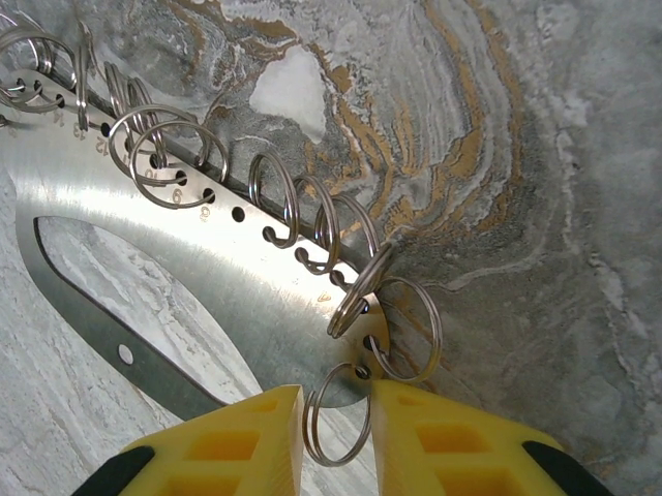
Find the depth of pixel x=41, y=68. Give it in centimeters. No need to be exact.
about 12 cm
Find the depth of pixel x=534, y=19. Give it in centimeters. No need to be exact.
about 7 cm
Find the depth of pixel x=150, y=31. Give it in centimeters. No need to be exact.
about 10 cm
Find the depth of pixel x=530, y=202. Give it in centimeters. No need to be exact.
about 8 cm
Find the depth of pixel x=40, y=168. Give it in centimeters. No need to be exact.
about 13 cm
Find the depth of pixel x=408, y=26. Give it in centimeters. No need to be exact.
about 8 cm
